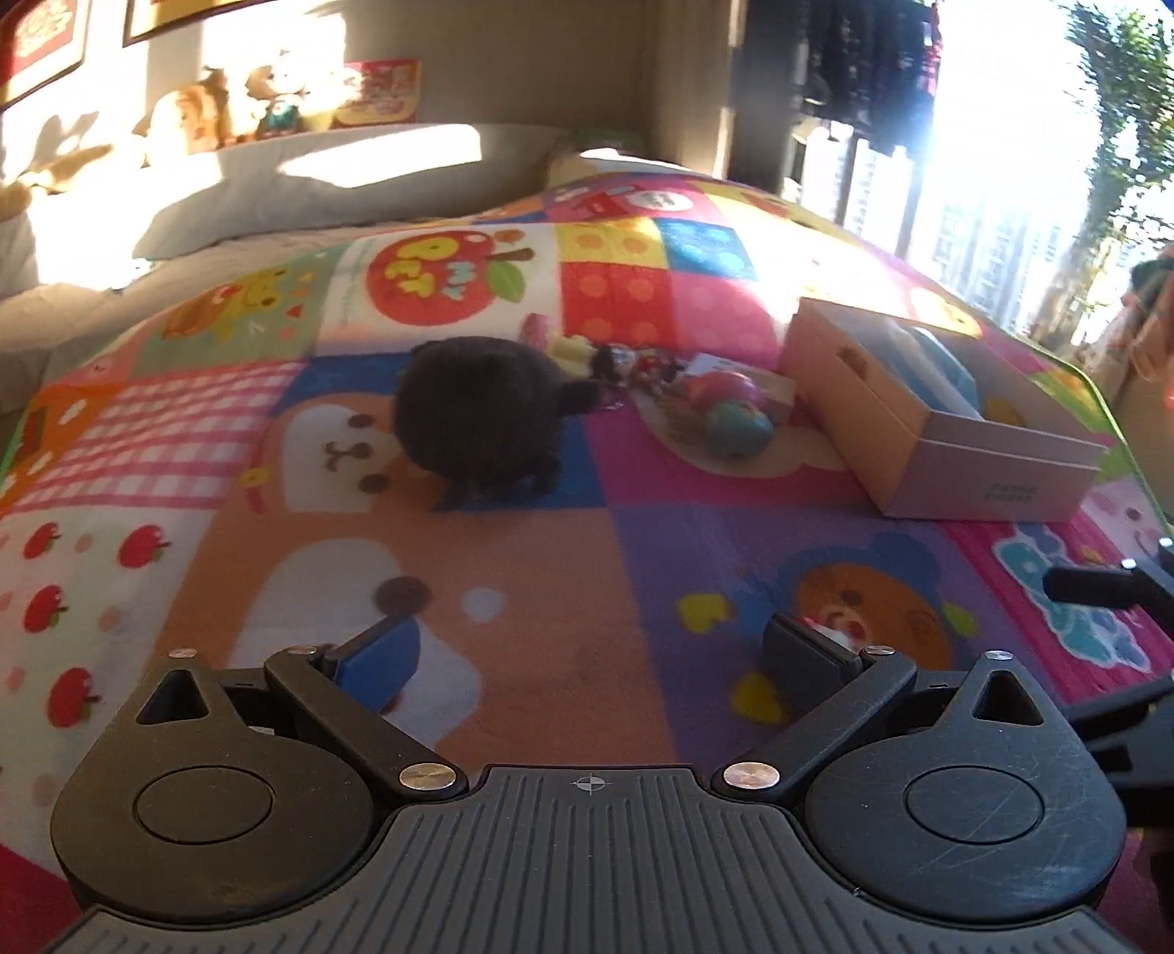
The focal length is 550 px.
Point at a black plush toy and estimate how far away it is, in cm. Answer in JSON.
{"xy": [483, 409], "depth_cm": 22.9}
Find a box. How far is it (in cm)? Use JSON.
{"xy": [923, 465], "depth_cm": 25.8}
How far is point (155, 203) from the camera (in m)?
1.046
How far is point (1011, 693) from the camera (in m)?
0.071
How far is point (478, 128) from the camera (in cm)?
118.4
